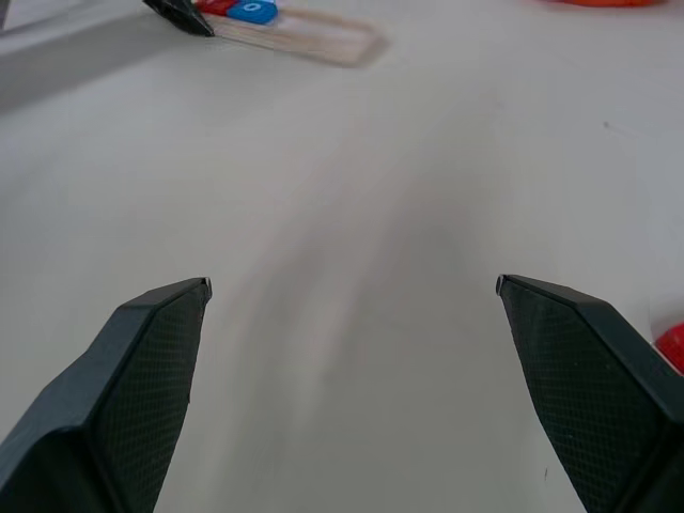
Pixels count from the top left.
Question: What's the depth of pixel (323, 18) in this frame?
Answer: 37.8 centimeters

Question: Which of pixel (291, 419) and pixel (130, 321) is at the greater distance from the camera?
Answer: Pixel (291, 419)

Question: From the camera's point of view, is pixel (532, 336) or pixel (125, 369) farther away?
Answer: Pixel (532, 336)

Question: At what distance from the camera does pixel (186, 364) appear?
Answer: 8.6 centimeters

